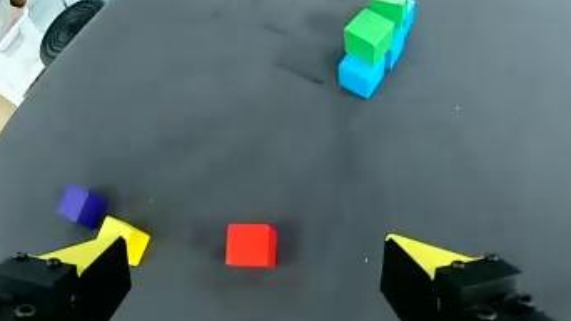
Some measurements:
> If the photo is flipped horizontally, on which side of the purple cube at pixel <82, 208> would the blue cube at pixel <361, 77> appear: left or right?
left
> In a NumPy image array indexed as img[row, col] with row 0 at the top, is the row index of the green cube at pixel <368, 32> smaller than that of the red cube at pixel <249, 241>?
yes
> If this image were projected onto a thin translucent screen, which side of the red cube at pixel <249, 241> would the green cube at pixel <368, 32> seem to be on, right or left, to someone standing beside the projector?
right
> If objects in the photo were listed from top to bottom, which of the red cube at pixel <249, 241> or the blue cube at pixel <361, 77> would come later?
the red cube
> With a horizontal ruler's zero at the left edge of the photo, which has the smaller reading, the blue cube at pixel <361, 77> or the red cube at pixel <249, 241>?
the red cube
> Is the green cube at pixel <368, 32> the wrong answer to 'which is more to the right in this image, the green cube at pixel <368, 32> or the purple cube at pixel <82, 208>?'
no
